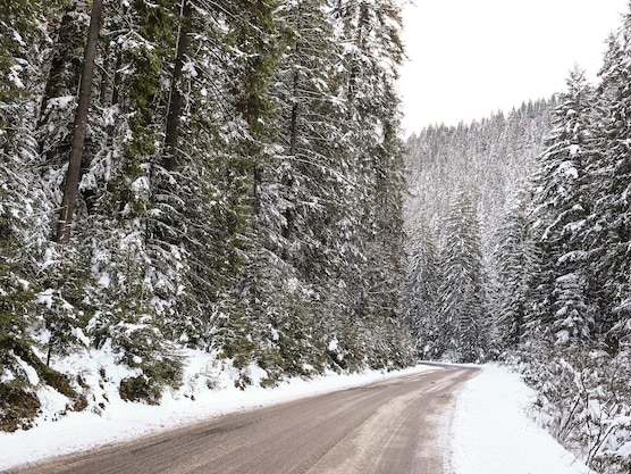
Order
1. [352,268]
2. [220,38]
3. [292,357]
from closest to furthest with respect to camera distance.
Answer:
1. [220,38]
2. [292,357]
3. [352,268]

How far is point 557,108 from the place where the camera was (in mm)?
27361

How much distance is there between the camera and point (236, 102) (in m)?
15.0

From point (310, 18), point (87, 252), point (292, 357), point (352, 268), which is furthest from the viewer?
point (352, 268)

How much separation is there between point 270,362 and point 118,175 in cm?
705

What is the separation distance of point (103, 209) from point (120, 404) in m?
4.58

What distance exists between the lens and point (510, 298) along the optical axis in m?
38.5

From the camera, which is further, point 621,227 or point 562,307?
point 562,307

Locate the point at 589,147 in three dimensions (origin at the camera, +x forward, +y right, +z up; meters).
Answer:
(26.17, 15.15, 4.96)

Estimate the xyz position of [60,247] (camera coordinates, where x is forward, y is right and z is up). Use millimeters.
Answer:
(8494, -4434, -177)

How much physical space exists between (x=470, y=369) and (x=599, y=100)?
21.1 metres

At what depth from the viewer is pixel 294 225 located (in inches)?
856

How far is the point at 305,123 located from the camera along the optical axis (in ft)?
72.8

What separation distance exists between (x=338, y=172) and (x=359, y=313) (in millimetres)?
10841

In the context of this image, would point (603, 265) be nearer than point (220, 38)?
No

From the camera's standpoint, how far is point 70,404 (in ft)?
24.0

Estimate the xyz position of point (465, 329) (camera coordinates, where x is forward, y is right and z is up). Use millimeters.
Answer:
(51622, 16286, -9946)

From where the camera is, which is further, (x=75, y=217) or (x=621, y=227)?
(x=621, y=227)

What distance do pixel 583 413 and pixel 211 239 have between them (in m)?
9.99

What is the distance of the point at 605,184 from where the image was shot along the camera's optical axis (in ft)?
68.3

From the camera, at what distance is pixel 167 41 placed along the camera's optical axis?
1186 cm

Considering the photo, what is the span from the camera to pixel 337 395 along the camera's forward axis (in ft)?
45.8

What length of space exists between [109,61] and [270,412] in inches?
397
